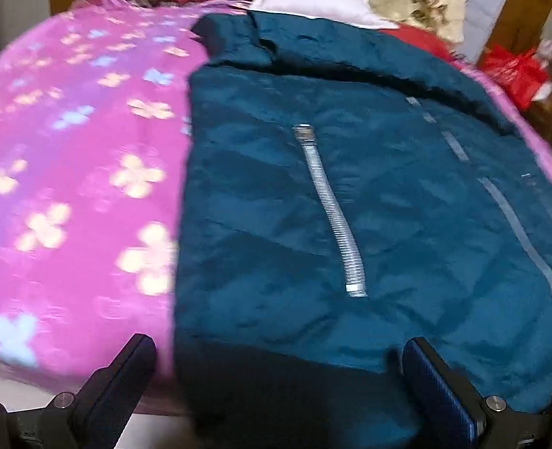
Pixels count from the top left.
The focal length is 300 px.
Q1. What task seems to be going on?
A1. Probably handling or folding fabric

Q2. Let me know the depth of the pink bedspread at pixel <41, 195>. Report lengths in mm.
A2. 162

Q3. Which would the camera see as farther away: the surface at <295, 341> or the surface at <172, 69>?
A3. surface at <172, 69>

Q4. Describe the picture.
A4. A dark blue piece of fabric with pale stripes lies spread on a pink flowered cloth, with black gripper tips at the bottom edge.

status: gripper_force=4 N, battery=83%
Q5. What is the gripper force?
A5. 4 N

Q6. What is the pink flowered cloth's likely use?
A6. Covering a bed or other surface

Q7. What's the camera's distance to the blue jacket at pixel <379, 243>? Report lengths in mm.
A7. 162

